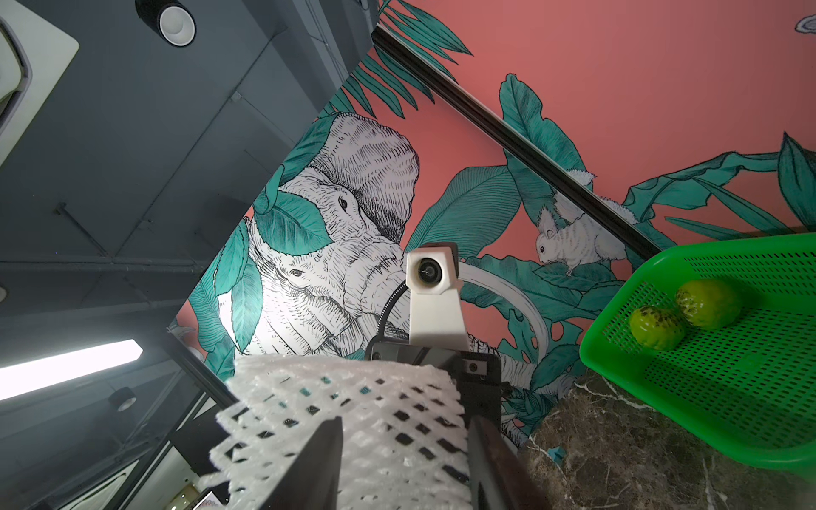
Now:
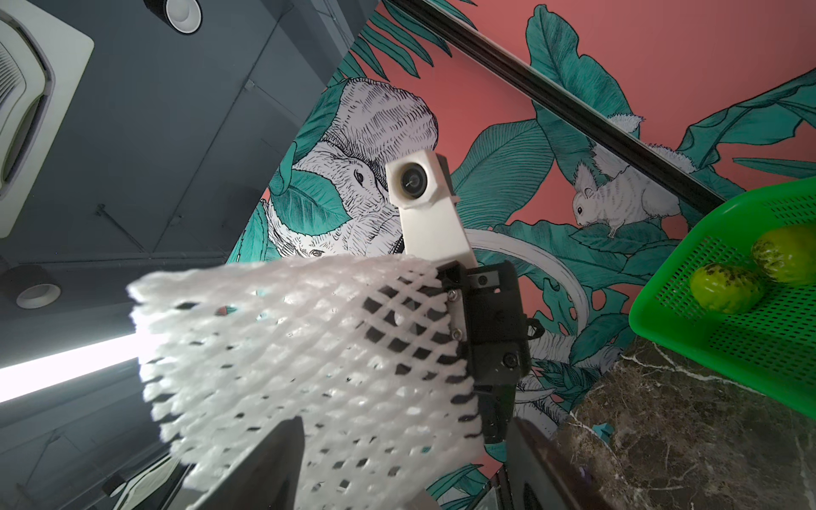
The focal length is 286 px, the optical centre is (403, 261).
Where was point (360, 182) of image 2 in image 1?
[344, 209]
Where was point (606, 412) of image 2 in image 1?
[560, 436]
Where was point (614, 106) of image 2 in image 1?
[572, 162]
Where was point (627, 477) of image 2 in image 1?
[574, 497]
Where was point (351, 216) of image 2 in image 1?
[333, 239]
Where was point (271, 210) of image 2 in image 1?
[253, 227]
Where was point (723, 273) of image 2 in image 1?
[654, 315]
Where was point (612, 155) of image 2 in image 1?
[570, 203]
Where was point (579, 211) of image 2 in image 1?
[542, 249]
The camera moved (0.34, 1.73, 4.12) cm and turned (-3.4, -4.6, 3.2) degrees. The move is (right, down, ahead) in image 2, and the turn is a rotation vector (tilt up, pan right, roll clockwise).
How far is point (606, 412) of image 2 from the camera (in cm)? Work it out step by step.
Same point in image 1: (560, 436)
Lens distortion: small, but non-square pixels can throw off triangulation
Depth by eye: about 55.8 cm
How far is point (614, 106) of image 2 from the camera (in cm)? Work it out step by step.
Same point in image 1: (572, 162)
Lens distortion: small, but non-square pixels can throw off triangulation
Depth by eye: about 58.5 cm
